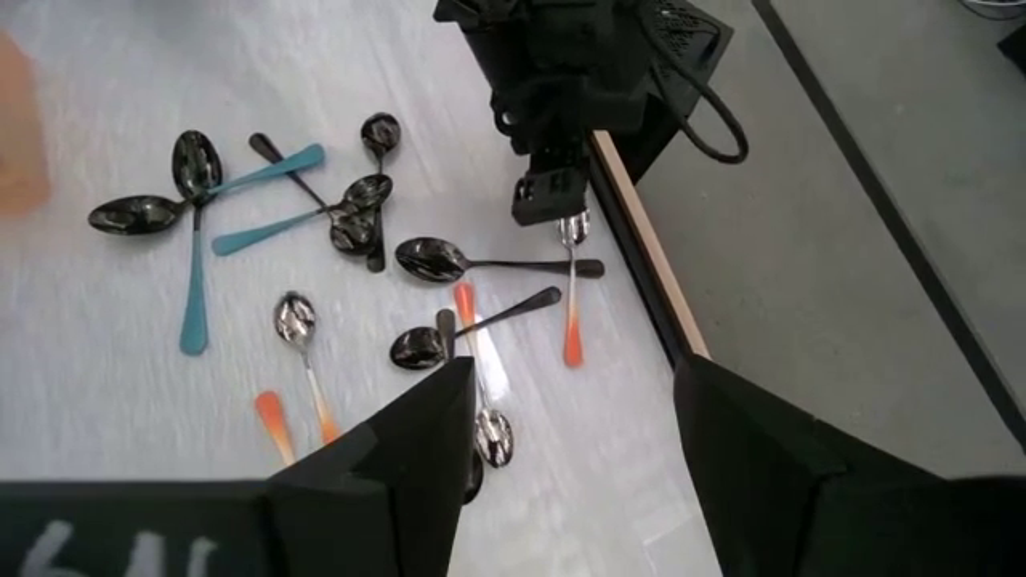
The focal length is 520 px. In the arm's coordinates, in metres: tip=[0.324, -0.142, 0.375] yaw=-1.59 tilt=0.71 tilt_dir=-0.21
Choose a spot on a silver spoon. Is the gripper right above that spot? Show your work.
Silver spoon: pixel (294, 311)
Going straight down, the gripper lands at: (461, 450)
Error right in the picture ~ -0.154 m
Error up in the picture ~ 0.117 m
Picture right, in the arm's axes = (cos(yaw), sin(yaw)) = (cos(-1.59), sin(-1.59)) = (-0.019, -1.000)
Picture up, in the arm's axes = (-sin(yaw), cos(yaw)) = (1.000, -0.019)
Move = error right * picture right + error up * picture up = -0.154 * (-0.019, -1.000) + 0.117 * (1.000, -0.019) = (0.120, 0.152) m
Goal = tip + move = (0.324, -0.142) + (0.120, 0.152) = (0.444, 0.010) m
Length of the move = sqrt(0.120**2 + 0.152**2) = 0.194 m
Lined up (within 0.02 m)? 0.194 >= 0.02, so no
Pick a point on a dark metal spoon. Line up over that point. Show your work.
Dark metal spoon: pixel (433, 258)
Going straight down, the gripper lands at: (461, 450)
Error right in the picture ~ -0.033 m
Error up in the picture ~ 0.170 m
Picture right, in the arm's axes = (cos(yaw), sin(yaw)) = (cos(-1.59), sin(-1.59)) = (-0.019, -1.000)
Picture up, in the arm's axes = (-sin(yaw), cos(yaw)) = (1.000, -0.019)
Move = error right * picture right + error up * picture up = -0.033 * (-0.019, -1.000) + 0.170 * (1.000, -0.019) = (0.171, 0.030) m
Goal = tip + move = (0.324, -0.142) + (0.171, 0.030) = (0.495, -0.112) m
Length of the move = sqrt(0.171**2 + 0.030**2) = 0.174 m
Lined up before the move (within 0.02 m)? 0.174 >= 0.02, so no
